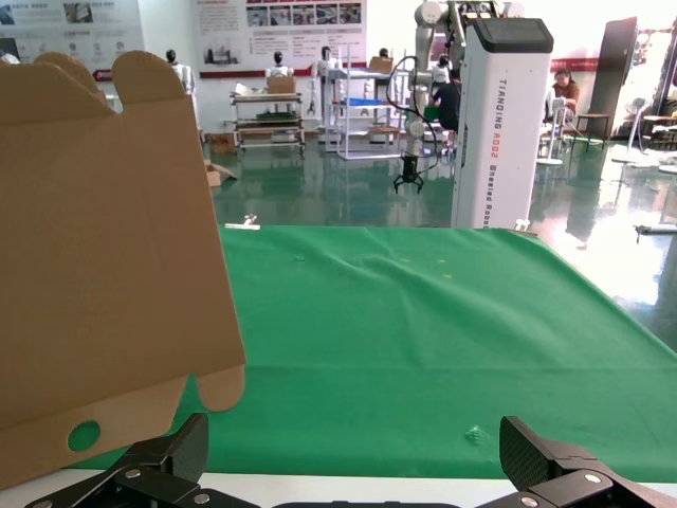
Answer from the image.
the lid at (107,266) / point (3,85) distance	16.9 cm
viewer distance to the lid at (107,266)	40.4 cm
depth reading for point (129,187)	38.4 cm
point (462,378) vs point (111,416) farther	Point (462,378)
point (494,385) camera range	52.4 cm
